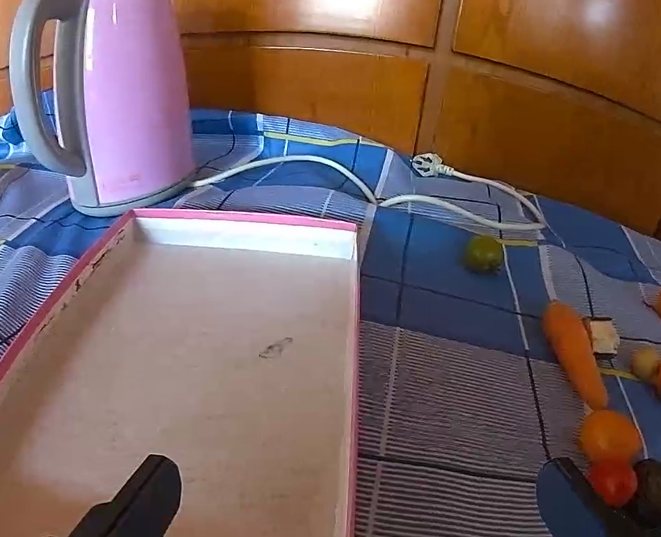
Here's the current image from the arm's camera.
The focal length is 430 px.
Which one is less deep in the scene, pixel 249,361 or pixel 203,111? Return JSON.
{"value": "pixel 249,361"}
Which one is less deep in the scene, pixel 406,431 or pixel 606,216? Return JSON.
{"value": "pixel 406,431"}
Which one is less deep in the scene, pixel 185,445 or pixel 644,142? Return JSON.
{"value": "pixel 185,445"}
What's the camera depth reading for pixel 29,164 (mm)? Return JSON.
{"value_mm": 496}
Any idea how far pixel 249,361 is from pixel 606,216 (mm)? Return JSON.
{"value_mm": 544}
